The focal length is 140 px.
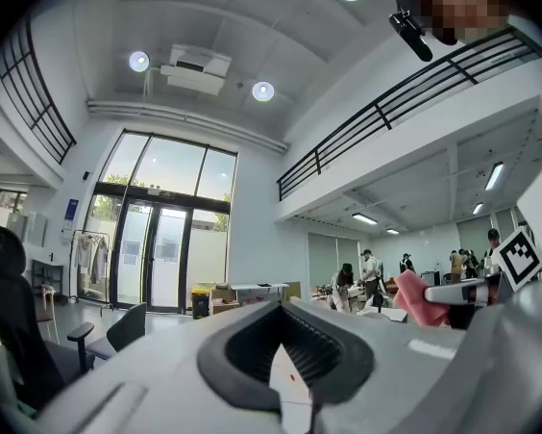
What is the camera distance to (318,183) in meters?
2.495

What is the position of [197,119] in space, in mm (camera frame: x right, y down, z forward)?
(-1814, -2425, 3097)

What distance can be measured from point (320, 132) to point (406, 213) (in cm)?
323.2

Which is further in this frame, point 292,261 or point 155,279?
point 292,261

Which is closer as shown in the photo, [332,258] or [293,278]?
[293,278]

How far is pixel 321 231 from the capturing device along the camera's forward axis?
4.410 m

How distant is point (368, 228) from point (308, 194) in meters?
3.783

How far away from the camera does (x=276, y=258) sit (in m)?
3.417

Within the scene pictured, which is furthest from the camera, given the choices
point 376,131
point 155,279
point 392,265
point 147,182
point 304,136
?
point 392,265

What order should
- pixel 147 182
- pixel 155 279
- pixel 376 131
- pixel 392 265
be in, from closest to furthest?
pixel 376 131 < pixel 155 279 < pixel 147 182 < pixel 392 265

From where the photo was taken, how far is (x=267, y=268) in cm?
323.4

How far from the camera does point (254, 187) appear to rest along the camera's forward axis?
12.210ft

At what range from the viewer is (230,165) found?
3837 millimetres

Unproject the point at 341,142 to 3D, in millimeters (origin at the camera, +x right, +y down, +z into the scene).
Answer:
(1281, -1390, 2400)

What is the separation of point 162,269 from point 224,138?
351.8 centimetres

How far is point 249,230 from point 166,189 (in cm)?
212.9

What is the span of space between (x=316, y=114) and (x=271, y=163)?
1.780 m

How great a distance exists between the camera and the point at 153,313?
204.7cm

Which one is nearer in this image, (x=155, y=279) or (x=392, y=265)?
(x=155, y=279)

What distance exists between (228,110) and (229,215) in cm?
308.5

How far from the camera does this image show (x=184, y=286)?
2552 millimetres

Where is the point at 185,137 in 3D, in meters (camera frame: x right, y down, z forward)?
(-2.214, -2.114, 3.320)

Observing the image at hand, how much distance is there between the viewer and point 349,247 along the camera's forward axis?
494.8 centimetres
